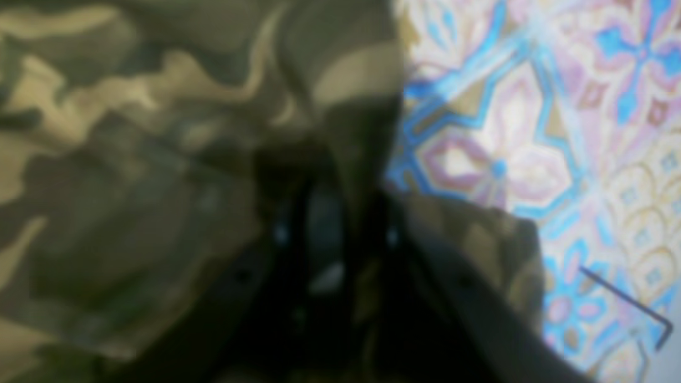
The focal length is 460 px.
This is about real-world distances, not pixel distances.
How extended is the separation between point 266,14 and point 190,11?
22 millimetres

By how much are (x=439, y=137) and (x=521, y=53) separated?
5.1cm

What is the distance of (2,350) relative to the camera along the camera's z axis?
132mm

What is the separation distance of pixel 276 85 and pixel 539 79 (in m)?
0.127

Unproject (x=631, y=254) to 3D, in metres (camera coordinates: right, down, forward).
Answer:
(0.162, 0.035, 0.249)

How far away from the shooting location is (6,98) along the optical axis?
0.422ft

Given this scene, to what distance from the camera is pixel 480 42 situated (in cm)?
19.6

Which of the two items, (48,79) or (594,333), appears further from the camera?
(594,333)

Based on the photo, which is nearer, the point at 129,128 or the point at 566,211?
the point at 129,128

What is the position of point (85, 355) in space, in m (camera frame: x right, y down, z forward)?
(-0.078, 0.050, 0.137)

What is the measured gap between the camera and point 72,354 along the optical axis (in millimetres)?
137

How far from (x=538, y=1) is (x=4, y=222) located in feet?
0.693

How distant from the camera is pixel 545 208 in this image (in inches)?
8.78

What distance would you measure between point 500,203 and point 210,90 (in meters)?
0.139

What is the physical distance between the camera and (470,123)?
20.1 cm

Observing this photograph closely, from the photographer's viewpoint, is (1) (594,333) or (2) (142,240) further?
(1) (594,333)

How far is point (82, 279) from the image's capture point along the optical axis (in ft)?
0.446

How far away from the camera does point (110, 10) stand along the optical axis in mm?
135

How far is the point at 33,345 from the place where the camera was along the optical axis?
13.5 cm

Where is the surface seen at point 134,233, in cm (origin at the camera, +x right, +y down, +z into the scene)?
(-6.2, 1.3, 13.9)
